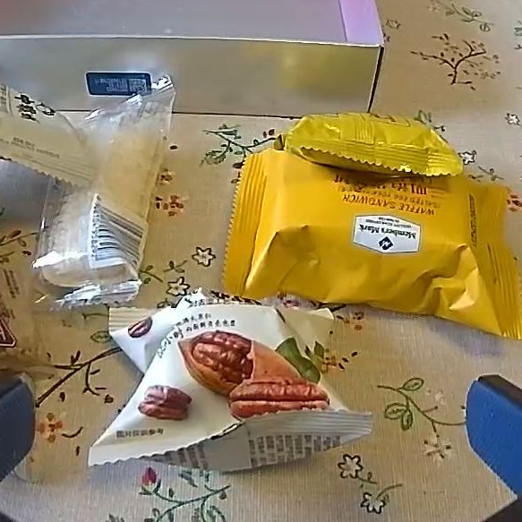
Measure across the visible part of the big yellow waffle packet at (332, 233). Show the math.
Physical size ≈ 11.1 cm
Edges: (233, 218), (515, 261)
Apparent size = √((515 − 233)² + (261 − 218)²) = 285 px
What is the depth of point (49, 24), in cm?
38.0
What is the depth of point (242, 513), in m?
0.200
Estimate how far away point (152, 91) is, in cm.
31.5
